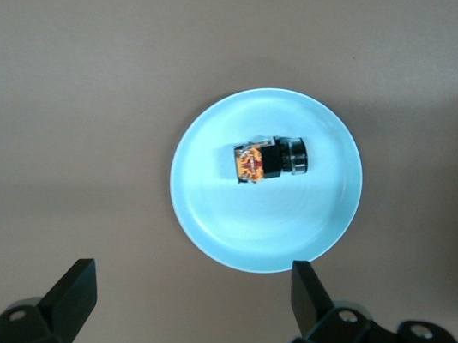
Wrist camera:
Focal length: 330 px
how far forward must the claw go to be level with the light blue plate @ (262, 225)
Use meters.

0.180

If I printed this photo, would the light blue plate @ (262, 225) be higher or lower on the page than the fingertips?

higher

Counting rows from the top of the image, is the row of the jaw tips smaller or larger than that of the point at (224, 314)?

smaller

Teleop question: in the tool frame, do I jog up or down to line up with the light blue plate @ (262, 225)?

down

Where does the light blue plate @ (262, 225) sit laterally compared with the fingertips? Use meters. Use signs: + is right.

0.059

